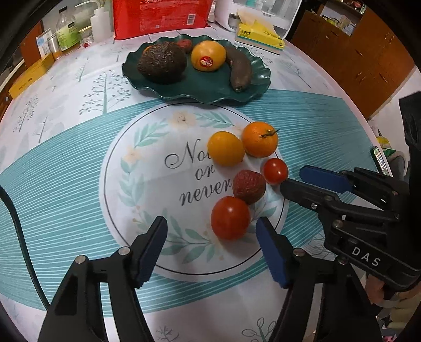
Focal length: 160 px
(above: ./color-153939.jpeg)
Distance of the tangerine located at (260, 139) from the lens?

5.8 in

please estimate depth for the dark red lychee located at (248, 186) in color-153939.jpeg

5.2 in

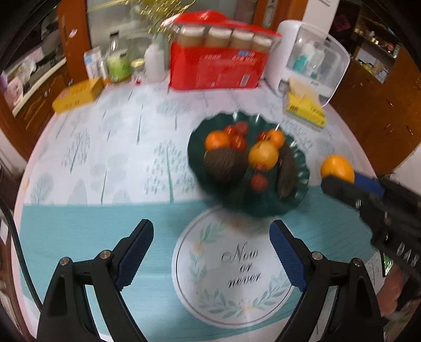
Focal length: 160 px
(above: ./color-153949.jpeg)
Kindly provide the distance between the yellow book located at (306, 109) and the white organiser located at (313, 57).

9.7 in

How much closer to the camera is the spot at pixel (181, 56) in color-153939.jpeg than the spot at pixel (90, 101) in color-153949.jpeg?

7.8 in

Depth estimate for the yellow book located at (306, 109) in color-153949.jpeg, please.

14.5 in

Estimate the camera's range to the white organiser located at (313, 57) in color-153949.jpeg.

14.2 in

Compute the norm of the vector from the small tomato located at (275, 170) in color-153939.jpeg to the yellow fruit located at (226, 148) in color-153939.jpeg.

2.1 in

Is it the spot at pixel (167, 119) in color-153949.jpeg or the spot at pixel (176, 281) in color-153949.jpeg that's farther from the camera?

the spot at pixel (167, 119) in color-153949.jpeg

